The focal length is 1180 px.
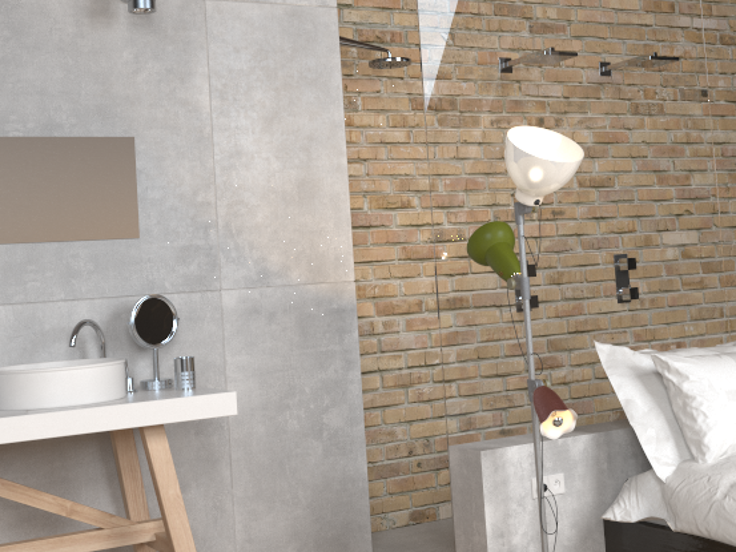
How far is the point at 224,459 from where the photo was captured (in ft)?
14.8

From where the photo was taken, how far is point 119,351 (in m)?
4.34

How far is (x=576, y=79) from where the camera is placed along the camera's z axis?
4.59 meters

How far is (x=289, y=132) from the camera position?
4.69 metres

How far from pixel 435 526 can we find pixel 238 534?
1.12m

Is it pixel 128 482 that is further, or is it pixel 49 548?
pixel 128 482

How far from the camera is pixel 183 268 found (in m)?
4.47

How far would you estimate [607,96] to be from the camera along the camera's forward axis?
183 inches

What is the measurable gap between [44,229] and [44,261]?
113 millimetres

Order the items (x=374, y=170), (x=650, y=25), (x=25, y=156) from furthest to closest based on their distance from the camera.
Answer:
1. (x=374, y=170)
2. (x=650, y=25)
3. (x=25, y=156)

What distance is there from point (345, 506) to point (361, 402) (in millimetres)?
409

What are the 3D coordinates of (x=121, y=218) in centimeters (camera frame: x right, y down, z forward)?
(-90, -21, 436)

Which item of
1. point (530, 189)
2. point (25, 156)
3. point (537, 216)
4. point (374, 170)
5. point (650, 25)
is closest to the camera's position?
point (530, 189)

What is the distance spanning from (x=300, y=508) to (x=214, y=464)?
0.40m

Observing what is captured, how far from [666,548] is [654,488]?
0.67ft

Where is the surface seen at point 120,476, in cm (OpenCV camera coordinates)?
(-88, 71, 428)

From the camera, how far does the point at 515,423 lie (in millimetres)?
4386

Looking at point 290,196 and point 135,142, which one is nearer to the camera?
point 135,142

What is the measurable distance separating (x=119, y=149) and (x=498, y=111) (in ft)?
4.65

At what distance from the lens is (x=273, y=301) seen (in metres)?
4.63

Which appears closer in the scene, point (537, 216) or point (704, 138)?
point (537, 216)

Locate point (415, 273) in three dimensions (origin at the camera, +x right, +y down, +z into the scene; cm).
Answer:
(22, -1, 543)

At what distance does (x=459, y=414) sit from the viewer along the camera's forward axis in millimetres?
4271
